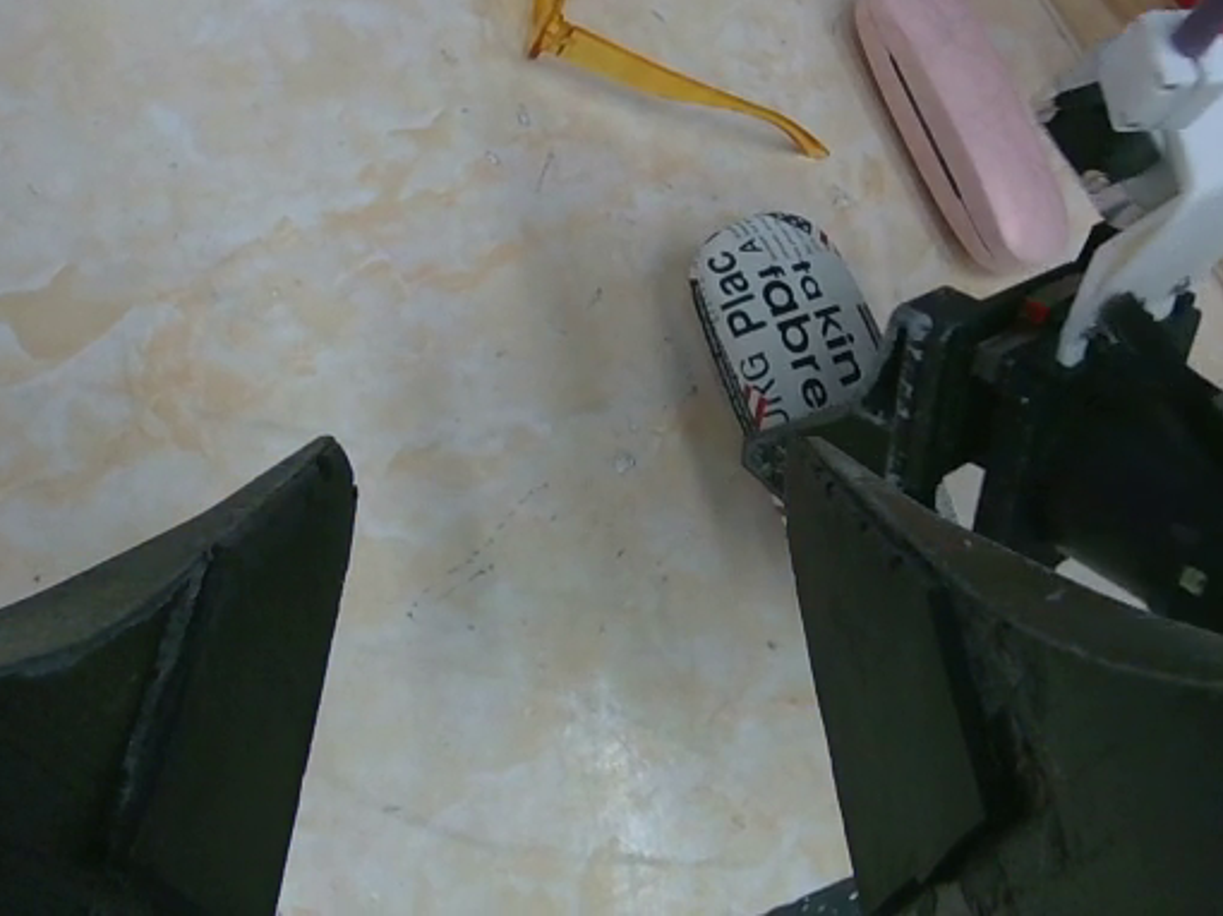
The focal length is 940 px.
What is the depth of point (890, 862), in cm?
10.1
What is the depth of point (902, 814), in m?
0.097
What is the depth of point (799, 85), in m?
0.444
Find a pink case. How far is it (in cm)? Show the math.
Position in the image: (974, 137)
Endpoints: (910, 148), (1018, 91)
Apparent size = sqrt((1018 - 910)^2 + (148 - 91)^2) = 122 px
Actual size ≈ 5.8 cm
Depth = focal length * actual size / apparent size = 940 * 5.8 / 122 = 44.7 cm
